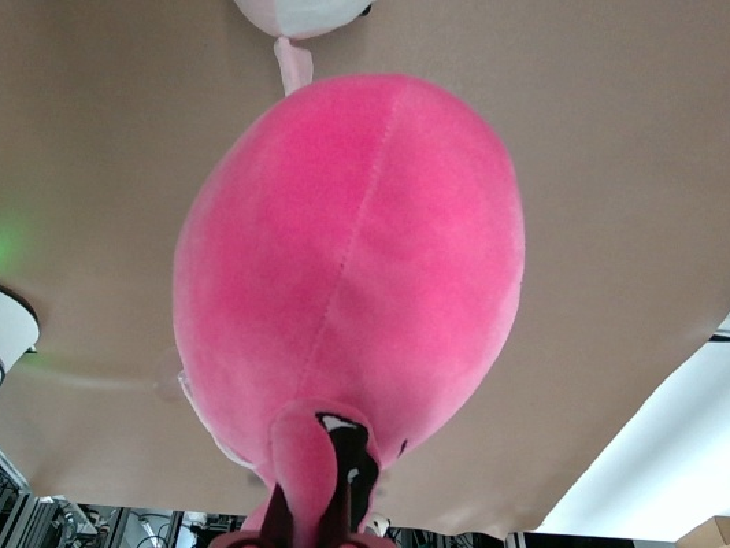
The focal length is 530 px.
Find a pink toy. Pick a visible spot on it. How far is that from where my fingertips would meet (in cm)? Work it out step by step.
Where the fingertips would meet: at (311, 535), depth ~ 16.4 cm
Pink toy: at (348, 267), depth ~ 16.3 cm
Ahead = object depth - fingertip depth = 16.3 - 16.4 = -0.1 cm
Right of the fingertips ~ 1.1 cm
Down from the fingertips ~ -8.3 cm
Total distance = sqrt(ahead**2 + right**2 + down**2) = sqrt((-0.1)**2 + 1.1**2 + (-8.3)**2) = 8.4 cm
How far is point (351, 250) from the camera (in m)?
0.164
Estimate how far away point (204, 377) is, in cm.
17.7
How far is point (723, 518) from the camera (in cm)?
120.5
